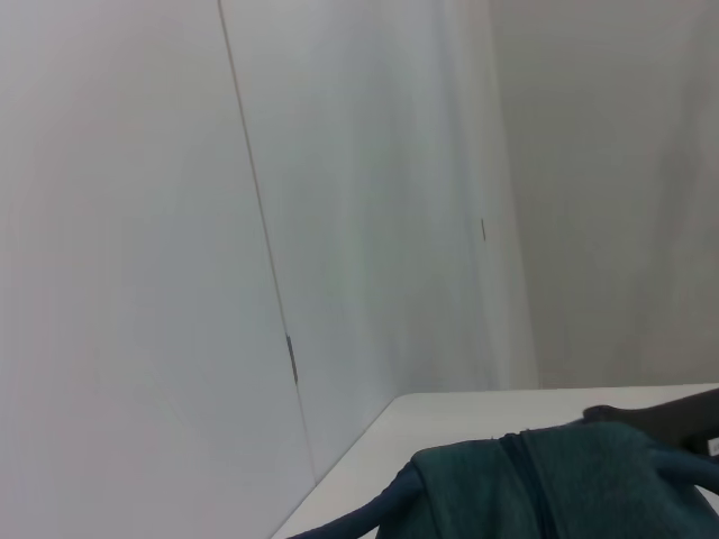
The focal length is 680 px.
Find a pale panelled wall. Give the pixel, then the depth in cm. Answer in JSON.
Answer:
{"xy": [338, 225], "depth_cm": 69.9}

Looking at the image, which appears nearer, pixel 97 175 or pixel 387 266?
pixel 97 175

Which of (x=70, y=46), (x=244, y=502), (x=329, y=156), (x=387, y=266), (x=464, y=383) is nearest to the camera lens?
(x=70, y=46)

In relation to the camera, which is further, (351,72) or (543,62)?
(543,62)

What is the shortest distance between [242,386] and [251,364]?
0.83 inches

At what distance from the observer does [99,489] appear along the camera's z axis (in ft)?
1.295

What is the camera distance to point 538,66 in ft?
4.679

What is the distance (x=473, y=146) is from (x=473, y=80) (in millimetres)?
133

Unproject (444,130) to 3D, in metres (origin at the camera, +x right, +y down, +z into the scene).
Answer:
(0.142, -0.220, 1.058)

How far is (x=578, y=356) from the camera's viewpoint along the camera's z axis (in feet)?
5.008

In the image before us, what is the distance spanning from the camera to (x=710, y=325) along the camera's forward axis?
54.73 inches

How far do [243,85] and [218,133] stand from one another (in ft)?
0.197

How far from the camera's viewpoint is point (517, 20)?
1.425 m

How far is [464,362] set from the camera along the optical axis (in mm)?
1057

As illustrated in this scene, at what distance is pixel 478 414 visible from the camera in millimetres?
735

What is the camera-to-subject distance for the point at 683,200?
4.453ft

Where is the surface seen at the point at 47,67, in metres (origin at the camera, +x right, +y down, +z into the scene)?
(-0.169, -0.114, 0.385)

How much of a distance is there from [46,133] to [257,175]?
21.0 centimetres
